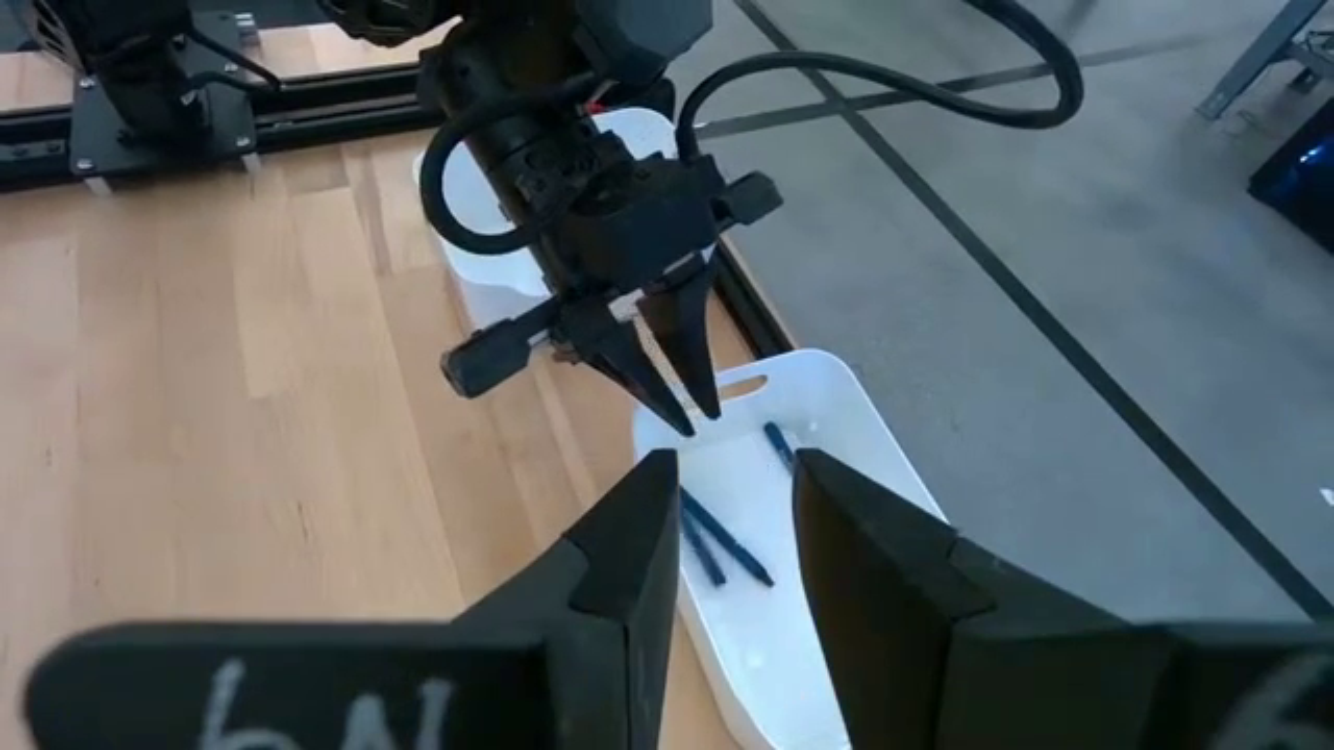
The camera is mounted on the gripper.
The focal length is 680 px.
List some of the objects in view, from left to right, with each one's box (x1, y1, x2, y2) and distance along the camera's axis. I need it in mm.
1. white plastic bin: [634, 350, 944, 750], 379 mm
2. dark blue pen: [682, 488, 775, 588], 424 mm

